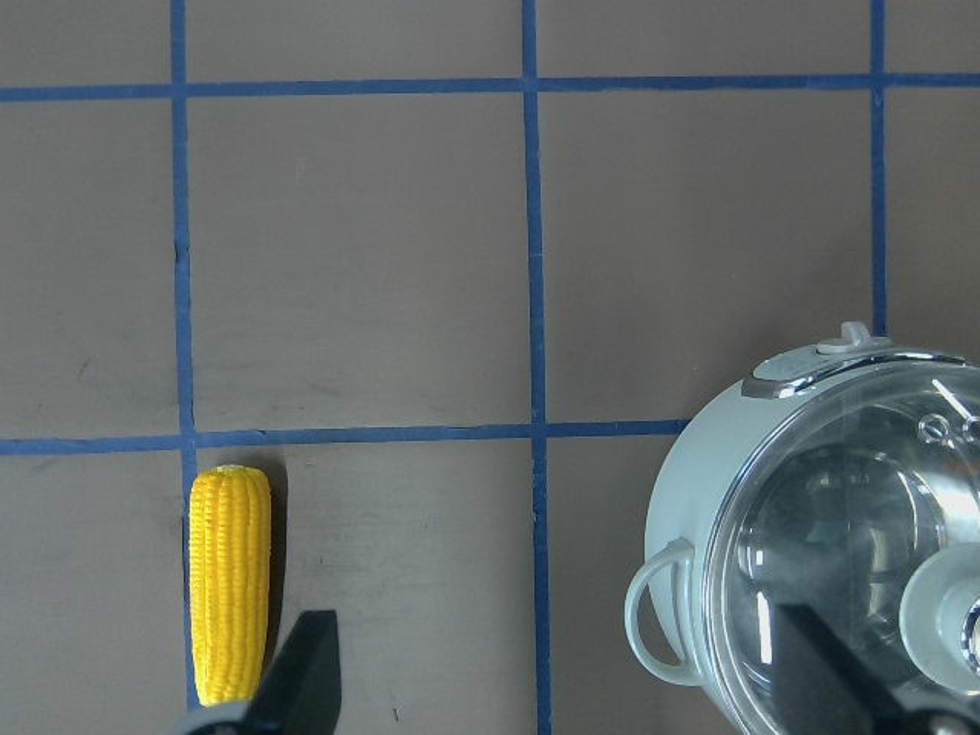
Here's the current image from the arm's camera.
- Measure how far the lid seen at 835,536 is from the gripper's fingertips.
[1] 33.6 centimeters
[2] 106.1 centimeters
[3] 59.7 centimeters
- 1
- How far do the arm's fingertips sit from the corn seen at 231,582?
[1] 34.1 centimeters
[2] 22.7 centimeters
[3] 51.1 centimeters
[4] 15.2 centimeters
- 1
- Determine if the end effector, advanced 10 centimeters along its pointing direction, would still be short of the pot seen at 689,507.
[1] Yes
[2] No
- 1
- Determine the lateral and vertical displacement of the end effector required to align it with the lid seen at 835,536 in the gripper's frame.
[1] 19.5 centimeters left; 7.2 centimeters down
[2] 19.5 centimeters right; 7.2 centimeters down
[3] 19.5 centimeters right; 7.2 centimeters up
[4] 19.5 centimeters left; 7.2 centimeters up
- 2
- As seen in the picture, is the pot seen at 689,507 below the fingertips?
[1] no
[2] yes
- 1
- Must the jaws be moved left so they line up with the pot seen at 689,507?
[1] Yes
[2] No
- 2
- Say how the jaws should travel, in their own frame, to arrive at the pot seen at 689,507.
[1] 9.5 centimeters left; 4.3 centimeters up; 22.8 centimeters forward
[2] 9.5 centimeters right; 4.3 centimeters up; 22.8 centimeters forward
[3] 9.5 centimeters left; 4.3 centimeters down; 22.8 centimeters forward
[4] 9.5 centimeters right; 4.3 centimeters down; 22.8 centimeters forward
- 4
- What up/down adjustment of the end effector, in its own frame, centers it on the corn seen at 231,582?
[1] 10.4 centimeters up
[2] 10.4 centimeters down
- 2
